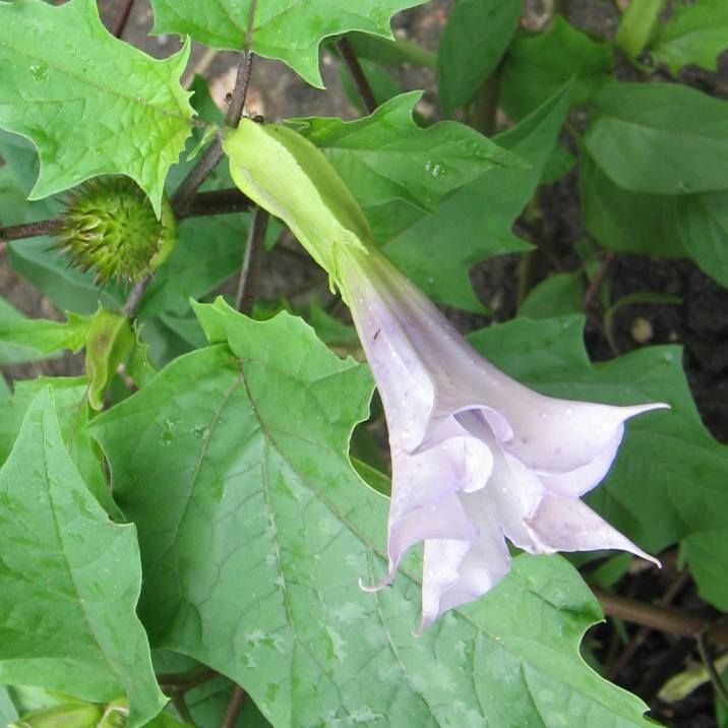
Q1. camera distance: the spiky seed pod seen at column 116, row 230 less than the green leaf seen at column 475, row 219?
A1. yes

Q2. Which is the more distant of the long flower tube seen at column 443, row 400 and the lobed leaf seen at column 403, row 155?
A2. The lobed leaf lies farther out.

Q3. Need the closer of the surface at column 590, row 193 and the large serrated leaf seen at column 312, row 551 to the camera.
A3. The large serrated leaf seen at column 312, row 551 is closer to the camera.

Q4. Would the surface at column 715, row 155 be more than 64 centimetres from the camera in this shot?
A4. no

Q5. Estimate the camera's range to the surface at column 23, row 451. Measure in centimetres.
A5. Maybe 26.9 centimetres.

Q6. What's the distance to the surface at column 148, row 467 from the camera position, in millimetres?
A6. Maybe 280 millimetres.

